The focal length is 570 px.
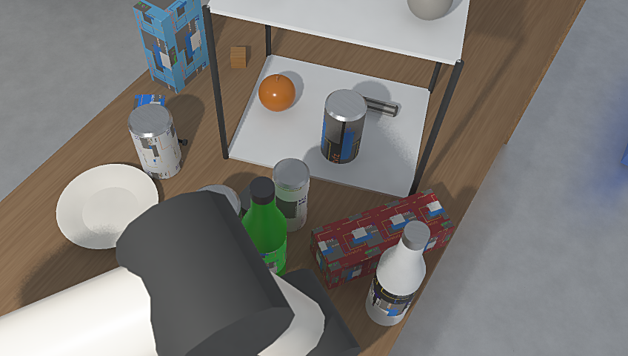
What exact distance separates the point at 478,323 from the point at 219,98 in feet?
3.394

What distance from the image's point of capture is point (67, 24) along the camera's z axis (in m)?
2.078

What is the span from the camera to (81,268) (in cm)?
84.9

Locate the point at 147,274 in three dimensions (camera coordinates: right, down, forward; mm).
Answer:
(-118, 69, 405)

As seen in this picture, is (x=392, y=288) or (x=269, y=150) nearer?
(x=392, y=288)

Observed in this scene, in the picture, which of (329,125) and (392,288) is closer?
(392,288)

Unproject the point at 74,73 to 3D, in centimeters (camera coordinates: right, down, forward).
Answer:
(-82.0, -35.9, 195.1)

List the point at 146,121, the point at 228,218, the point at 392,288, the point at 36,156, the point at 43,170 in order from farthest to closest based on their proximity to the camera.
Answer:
the point at 36,156 > the point at 43,170 > the point at 146,121 > the point at 392,288 > the point at 228,218

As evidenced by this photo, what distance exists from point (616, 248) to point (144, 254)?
5.355 ft

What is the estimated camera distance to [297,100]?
104.4 centimetres

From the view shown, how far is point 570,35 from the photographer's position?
218.3 cm

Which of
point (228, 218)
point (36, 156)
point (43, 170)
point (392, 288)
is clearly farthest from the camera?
point (36, 156)

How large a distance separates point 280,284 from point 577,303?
1.332 metres

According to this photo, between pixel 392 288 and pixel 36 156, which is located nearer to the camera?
pixel 392 288

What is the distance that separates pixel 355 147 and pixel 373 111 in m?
0.117

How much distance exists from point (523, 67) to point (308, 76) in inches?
16.88

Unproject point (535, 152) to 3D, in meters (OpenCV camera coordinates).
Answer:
(0.722, -0.083, 1.863)

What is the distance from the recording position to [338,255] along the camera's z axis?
81.3cm

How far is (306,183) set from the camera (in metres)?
0.800

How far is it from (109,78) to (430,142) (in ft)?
4.793

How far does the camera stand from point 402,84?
1079 millimetres

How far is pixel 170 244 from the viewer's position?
1.329 feet

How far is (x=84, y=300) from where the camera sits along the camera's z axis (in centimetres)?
40.9
